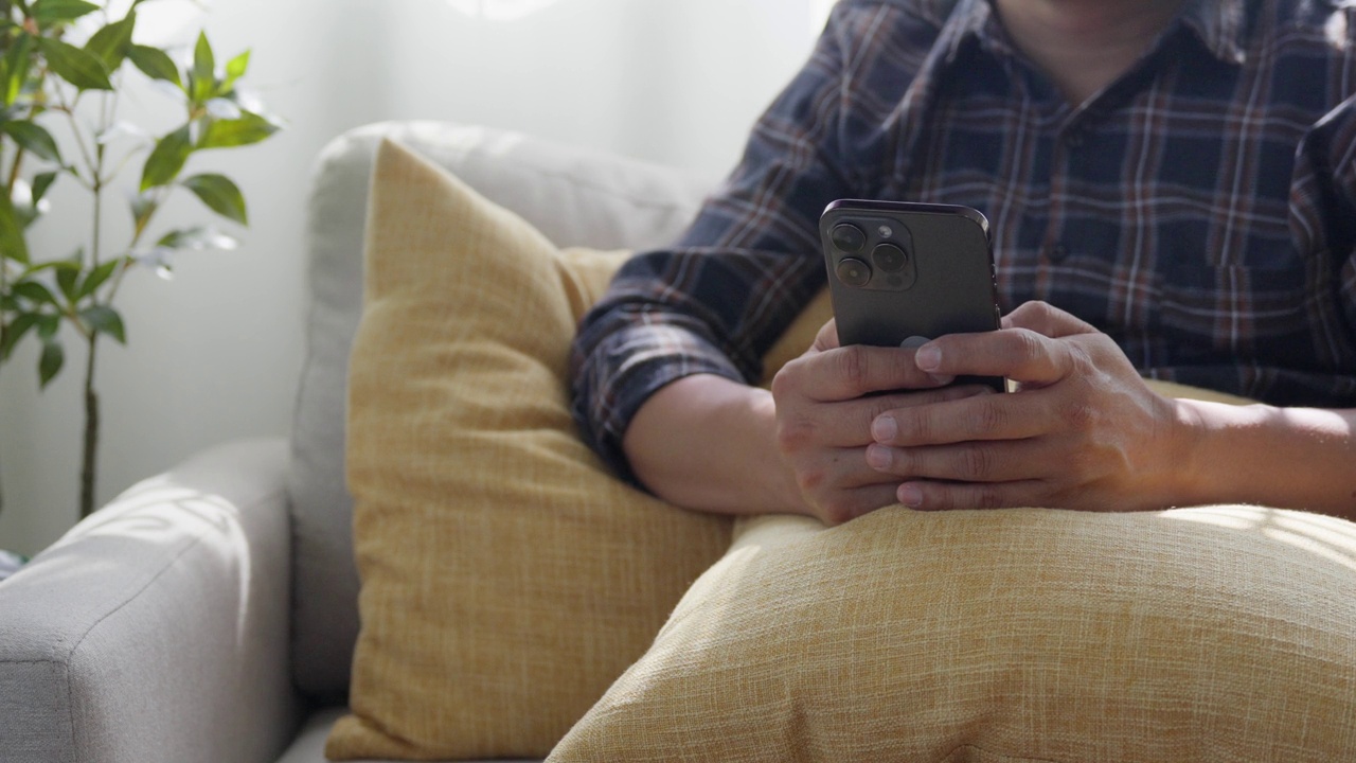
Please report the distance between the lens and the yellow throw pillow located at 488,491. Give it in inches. 42.8 in
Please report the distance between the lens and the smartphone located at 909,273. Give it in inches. 34.7 in
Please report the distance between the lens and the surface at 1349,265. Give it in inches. 42.2 in
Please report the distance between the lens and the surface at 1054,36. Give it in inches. 46.5 in
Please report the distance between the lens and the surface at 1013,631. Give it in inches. 31.6 in
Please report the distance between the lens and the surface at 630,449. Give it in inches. 44.3 in
